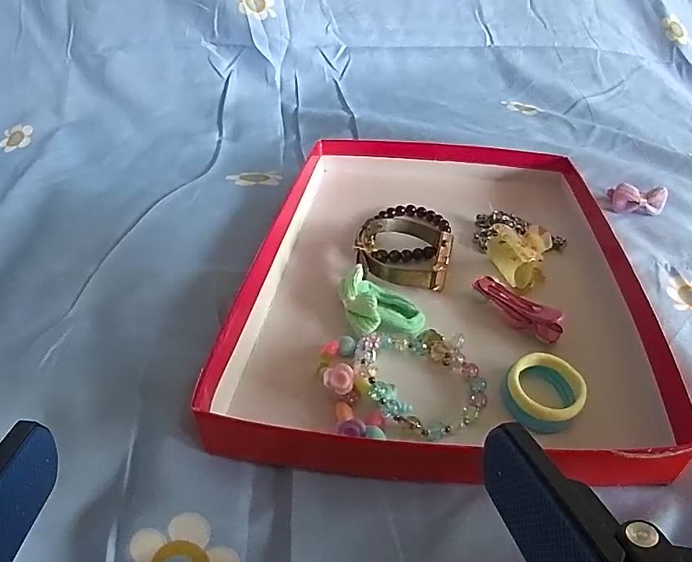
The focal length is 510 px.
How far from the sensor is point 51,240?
334 millimetres

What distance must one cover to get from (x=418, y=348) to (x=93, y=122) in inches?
18.26

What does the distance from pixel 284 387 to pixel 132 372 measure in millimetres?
75

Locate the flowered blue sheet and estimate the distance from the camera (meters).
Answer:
[6,152], 0.475 meters

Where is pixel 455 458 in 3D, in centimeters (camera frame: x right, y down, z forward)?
(4.1, 6.4, 17.4)

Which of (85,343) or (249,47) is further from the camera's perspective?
(249,47)

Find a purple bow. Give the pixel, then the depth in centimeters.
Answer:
(634, 199), 34.4 centimeters

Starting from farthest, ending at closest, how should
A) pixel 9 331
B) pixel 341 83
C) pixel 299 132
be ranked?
pixel 341 83
pixel 299 132
pixel 9 331

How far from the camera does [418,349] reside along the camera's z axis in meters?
0.25

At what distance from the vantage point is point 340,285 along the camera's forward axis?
278 mm

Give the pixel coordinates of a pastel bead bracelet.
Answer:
(392, 389)

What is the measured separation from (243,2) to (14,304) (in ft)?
1.39

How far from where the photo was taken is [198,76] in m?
0.52

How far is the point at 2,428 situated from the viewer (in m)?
0.20

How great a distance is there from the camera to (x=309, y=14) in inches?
21.27

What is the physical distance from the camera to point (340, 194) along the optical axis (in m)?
0.38

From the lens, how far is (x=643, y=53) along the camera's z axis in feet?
1.83

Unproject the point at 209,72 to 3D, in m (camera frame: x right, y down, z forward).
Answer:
(-0.149, -0.237, 0.525)

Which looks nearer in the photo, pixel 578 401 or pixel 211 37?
pixel 578 401

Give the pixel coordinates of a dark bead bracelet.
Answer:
[404, 217]

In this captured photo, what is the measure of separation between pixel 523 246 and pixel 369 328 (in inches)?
4.23

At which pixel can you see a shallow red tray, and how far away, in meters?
(248,292), 0.249 meters

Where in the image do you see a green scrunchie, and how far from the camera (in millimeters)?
(376, 308), 252 millimeters
